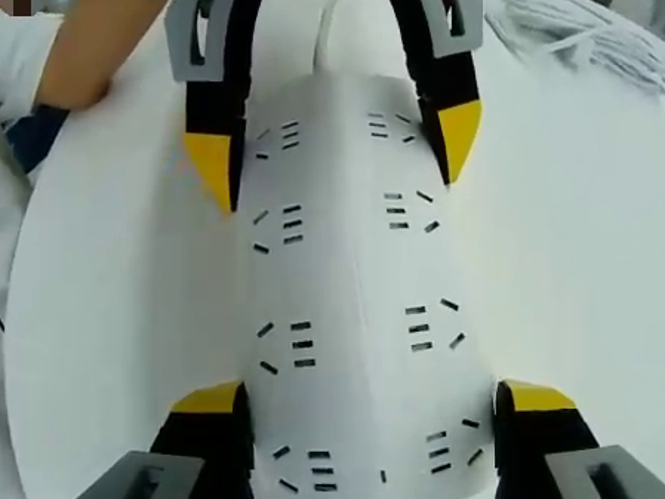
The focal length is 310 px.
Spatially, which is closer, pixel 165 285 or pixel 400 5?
pixel 400 5

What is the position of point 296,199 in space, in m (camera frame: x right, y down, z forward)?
(-0.015, -0.020, 0.125)

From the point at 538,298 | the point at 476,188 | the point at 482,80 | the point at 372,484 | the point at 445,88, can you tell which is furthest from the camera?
the point at 482,80

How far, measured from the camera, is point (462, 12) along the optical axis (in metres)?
0.080

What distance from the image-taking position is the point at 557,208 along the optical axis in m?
0.141

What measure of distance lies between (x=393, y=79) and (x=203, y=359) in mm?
172

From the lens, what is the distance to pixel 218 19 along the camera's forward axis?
8.2 cm

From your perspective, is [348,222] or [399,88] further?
[399,88]

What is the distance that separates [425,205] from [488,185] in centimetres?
5.4

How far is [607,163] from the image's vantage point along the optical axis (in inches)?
5.90

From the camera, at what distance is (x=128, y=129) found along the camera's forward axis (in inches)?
7.57

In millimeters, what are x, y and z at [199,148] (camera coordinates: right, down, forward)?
(-57, -42, 119)

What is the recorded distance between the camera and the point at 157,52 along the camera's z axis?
0.763ft

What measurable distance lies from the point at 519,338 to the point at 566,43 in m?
0.252

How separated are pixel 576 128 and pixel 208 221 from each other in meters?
0.250

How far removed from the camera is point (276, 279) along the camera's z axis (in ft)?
0.378

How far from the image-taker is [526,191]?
0.480ft

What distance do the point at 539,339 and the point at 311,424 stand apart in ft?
0.357

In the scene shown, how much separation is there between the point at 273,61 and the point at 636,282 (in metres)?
0.288

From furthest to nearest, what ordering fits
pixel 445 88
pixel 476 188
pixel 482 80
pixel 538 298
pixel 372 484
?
1. pixel 482 80
2. pixel 476 188
3. pixel 538 298
4. pixel 445 88
5. pixel 372 484

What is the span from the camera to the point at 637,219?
133 mm

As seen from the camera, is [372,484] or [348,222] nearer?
[372,484]

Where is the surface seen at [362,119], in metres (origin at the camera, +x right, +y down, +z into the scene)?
(0.012, -0.059, 0.133)
